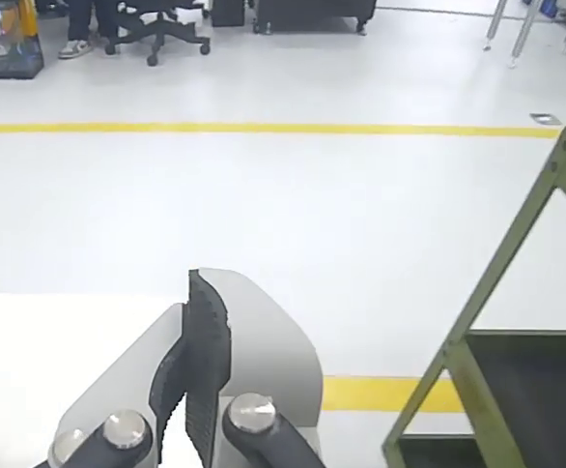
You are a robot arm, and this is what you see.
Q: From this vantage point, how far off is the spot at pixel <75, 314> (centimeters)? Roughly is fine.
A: 48
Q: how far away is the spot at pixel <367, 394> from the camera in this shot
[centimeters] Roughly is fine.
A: 114
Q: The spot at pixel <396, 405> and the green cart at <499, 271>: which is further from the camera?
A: spot at pixel <396, 405>
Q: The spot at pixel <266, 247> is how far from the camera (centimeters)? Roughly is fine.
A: 155
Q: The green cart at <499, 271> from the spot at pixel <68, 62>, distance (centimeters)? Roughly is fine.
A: 277
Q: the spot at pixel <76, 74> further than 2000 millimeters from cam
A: Yes
